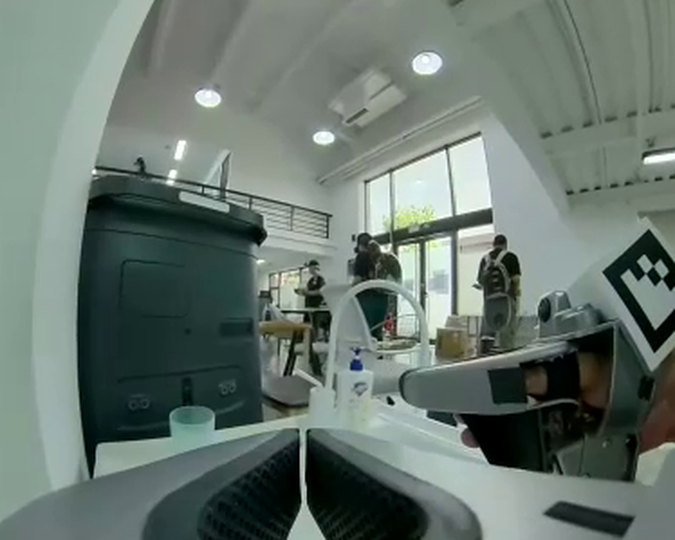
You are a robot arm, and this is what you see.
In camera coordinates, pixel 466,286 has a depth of 5.189m.
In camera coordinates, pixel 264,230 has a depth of 0.752m.
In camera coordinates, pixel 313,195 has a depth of 7.161m.
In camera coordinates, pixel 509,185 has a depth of 4.447m.
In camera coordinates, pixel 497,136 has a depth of 4.595m.
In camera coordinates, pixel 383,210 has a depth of 6.779m.
